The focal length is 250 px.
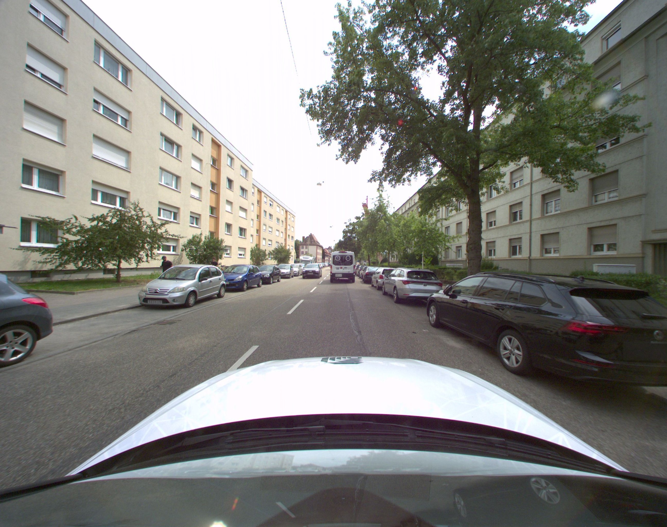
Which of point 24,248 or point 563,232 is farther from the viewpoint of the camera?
point 563,232

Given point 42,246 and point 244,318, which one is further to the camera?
point 42,246

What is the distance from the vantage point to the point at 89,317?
7.00 meters

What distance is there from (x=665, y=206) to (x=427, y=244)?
44.7 feet

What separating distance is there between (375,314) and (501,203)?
2321 centimetres

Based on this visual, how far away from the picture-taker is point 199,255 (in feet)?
73.6

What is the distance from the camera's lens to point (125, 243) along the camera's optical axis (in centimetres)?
1312

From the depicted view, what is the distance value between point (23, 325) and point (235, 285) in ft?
31.2

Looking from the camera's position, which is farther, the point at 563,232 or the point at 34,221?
the point at 563,232

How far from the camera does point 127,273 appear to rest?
17522 millimetres

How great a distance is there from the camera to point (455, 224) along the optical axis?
3349cm

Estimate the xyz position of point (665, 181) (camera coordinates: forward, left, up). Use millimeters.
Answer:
(12051, -15794, 3824)

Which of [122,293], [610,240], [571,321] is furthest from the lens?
[610,240]

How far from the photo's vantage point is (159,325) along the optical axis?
6523 mm

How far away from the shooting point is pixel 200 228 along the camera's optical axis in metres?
25.3

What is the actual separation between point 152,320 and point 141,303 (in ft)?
6.75

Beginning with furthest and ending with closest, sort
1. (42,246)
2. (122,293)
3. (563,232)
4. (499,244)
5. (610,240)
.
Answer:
1. (499,244)
2. (563,232)
3. (610,240)
4. (42,246)
5. (122,293)

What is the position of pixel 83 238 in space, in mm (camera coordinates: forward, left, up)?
(14480, 14796, 1366)

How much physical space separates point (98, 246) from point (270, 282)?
31.9 feet

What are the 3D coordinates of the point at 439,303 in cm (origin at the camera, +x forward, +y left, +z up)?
(593, -240, -97)

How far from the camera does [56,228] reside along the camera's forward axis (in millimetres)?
12677

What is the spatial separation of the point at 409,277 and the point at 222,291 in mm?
8299

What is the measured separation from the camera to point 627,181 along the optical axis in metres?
13.4
